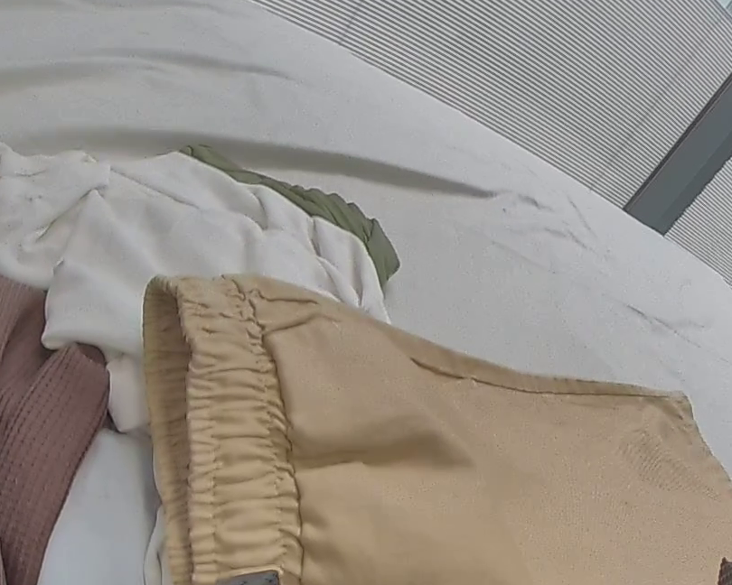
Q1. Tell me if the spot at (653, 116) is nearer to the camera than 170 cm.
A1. yes

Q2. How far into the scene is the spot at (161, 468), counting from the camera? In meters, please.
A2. Roughly 0.135 m from the viewpoint.

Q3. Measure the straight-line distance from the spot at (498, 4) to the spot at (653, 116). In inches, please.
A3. They're about 23.1 in apart.

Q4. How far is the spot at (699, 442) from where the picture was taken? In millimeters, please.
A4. It's 355 mm away.

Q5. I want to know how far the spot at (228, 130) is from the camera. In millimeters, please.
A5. Maybe 404 mm.

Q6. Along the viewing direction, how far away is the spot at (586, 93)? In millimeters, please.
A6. I'd estimate 1176 mm.

